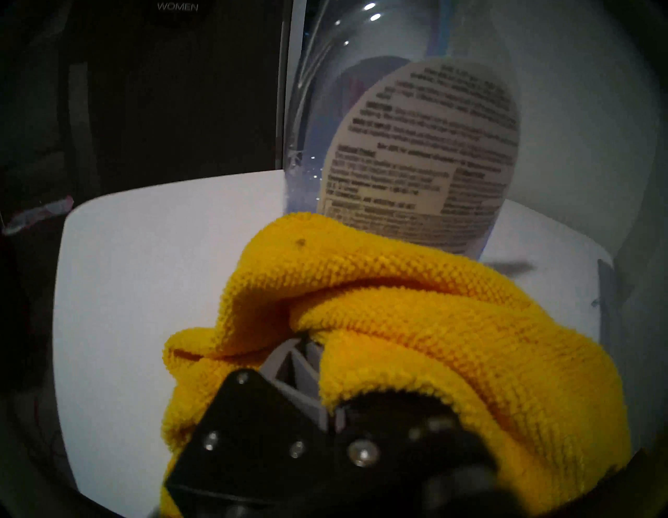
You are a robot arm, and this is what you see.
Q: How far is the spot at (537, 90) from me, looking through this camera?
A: 0.39 m
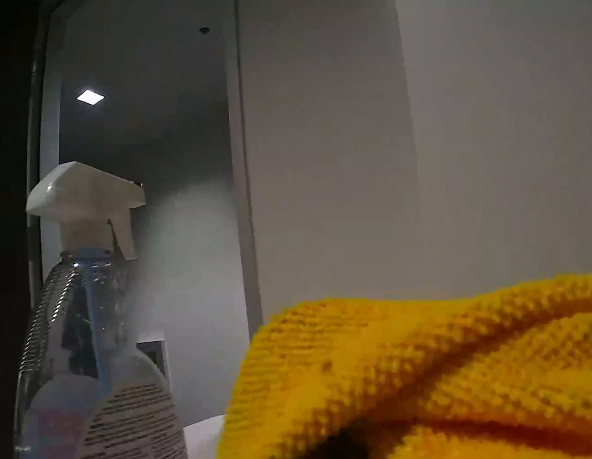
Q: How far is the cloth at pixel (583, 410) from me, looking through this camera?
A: 0.06 m
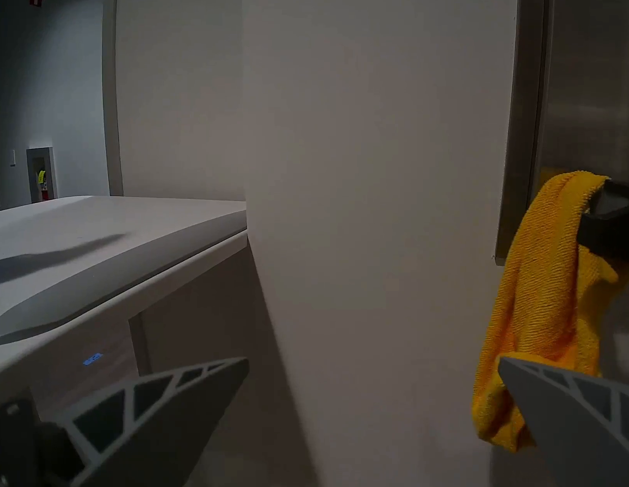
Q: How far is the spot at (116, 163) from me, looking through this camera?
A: 0.82 m
